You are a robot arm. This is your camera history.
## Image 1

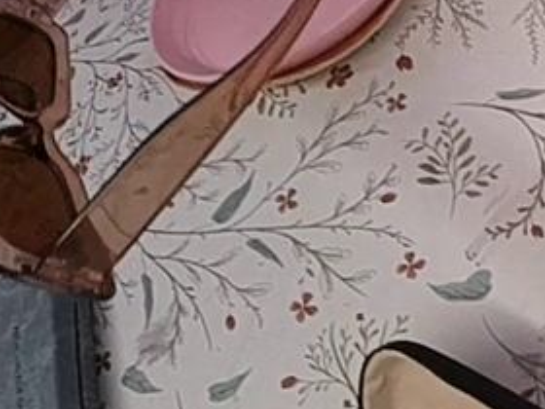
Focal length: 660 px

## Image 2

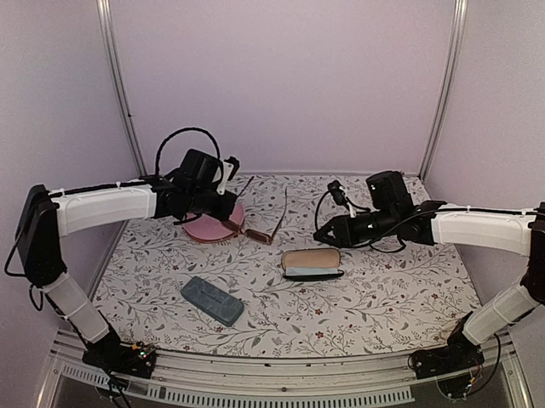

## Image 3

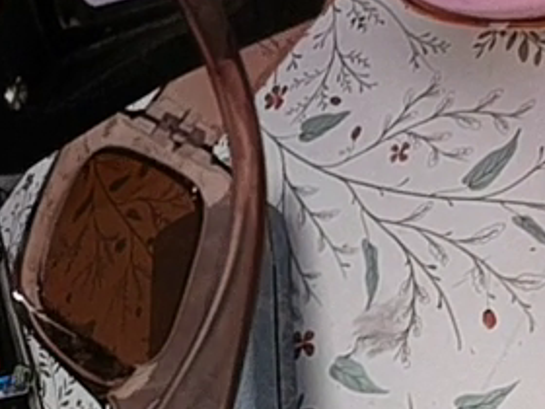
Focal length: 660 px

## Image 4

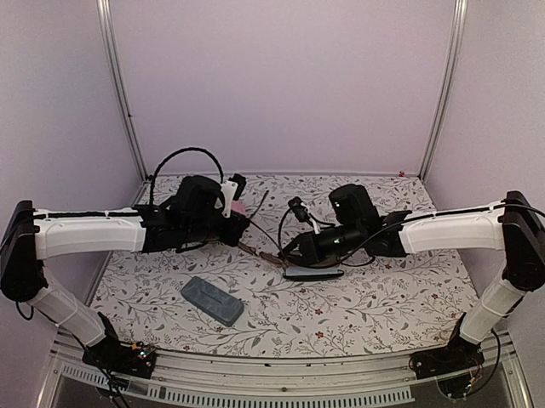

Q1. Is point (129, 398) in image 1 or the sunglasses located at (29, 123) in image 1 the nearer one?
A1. The sunglasses located at (29, 123) in image 1.

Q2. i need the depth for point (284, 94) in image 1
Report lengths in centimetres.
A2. 38.4 cm.

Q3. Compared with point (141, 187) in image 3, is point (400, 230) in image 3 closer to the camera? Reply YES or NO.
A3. NO.

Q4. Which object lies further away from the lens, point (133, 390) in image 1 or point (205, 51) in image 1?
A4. Point (205, 51) in image 1.

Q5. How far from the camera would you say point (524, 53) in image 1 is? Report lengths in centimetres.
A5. 30.6 cm.

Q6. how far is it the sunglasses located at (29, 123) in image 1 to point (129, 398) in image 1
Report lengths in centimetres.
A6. 18.5 cm.

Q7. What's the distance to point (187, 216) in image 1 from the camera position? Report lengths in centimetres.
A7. 38.0 cm.

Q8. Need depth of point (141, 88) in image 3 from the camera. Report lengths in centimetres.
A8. 13.0 cm.

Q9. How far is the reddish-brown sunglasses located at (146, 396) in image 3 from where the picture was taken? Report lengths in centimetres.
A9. 11.7 cm.

